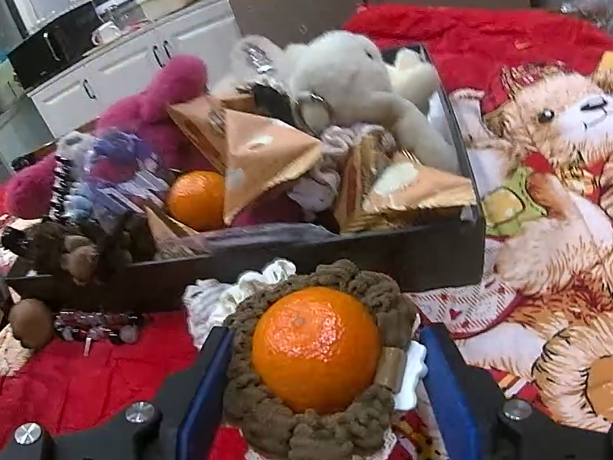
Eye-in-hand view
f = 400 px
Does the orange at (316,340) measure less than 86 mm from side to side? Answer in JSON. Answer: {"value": true}
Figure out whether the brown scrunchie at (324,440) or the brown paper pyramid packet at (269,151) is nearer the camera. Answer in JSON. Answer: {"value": "brown scrunchie"}
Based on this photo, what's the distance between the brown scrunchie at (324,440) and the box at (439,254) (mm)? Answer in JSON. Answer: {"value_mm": 92}
